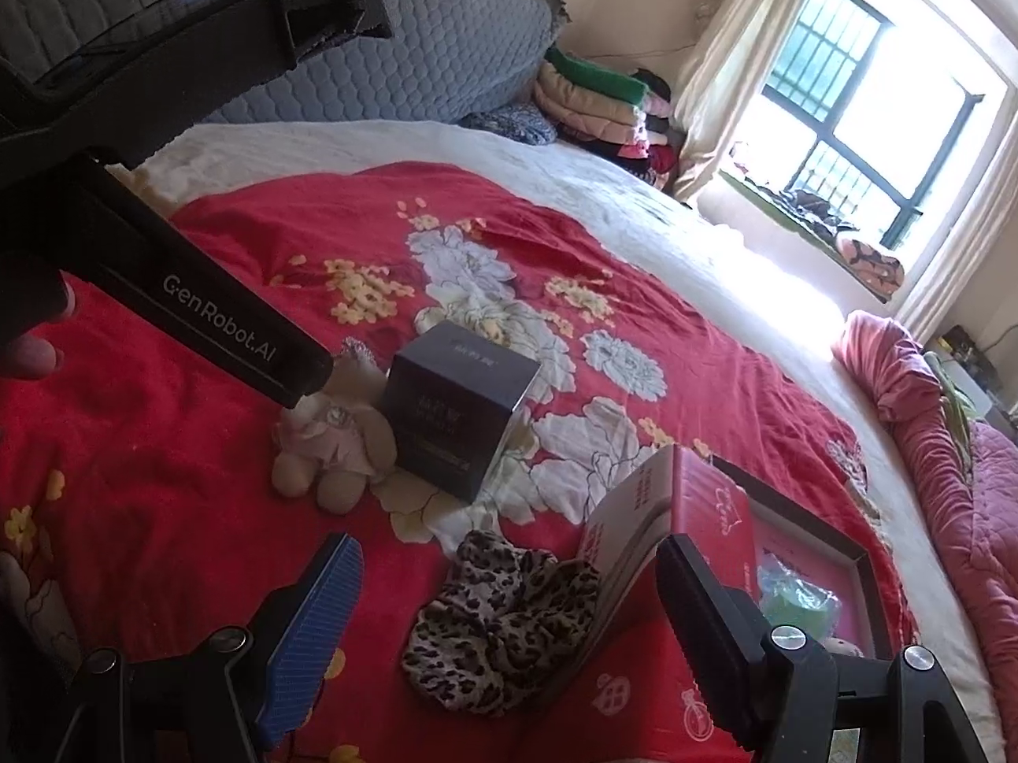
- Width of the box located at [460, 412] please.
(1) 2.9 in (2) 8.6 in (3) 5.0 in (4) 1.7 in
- 1
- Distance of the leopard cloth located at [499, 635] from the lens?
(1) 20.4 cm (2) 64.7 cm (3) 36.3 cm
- 1
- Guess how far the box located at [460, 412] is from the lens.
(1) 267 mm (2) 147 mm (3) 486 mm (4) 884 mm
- 1
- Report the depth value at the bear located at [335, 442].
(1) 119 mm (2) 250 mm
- 2
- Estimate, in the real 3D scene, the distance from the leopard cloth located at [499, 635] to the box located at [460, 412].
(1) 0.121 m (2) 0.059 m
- 1
